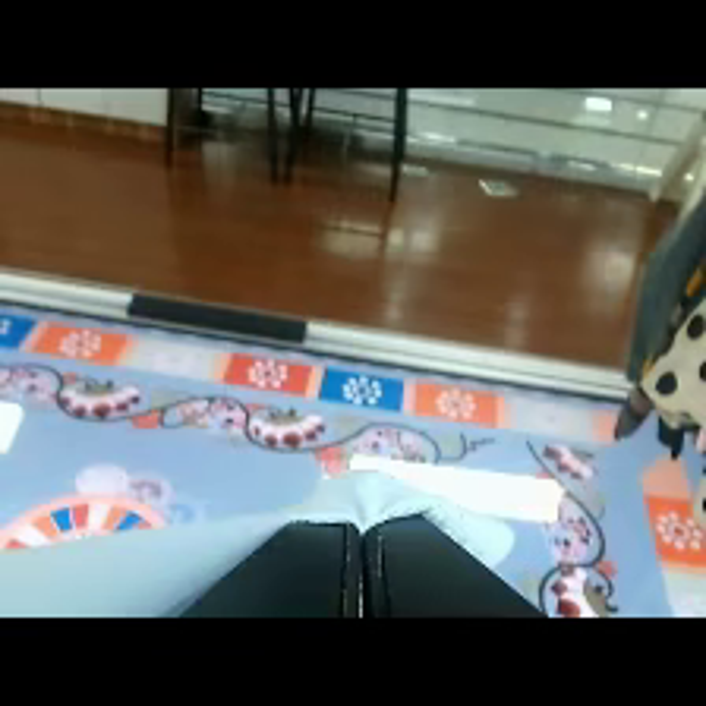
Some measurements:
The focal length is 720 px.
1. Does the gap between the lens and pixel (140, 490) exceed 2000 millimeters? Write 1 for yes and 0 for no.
0
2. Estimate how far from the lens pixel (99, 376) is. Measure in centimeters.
Roughly 110.9 centimeters from the viewpoint.
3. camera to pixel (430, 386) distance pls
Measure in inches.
Pixel (430, 386) sits about 46.4 inches away.
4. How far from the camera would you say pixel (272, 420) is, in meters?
Somewhere near 1.082 meters.
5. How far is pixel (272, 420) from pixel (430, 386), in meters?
About 0.275 meters apart.
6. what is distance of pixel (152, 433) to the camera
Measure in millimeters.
Around 1031 millimeters.
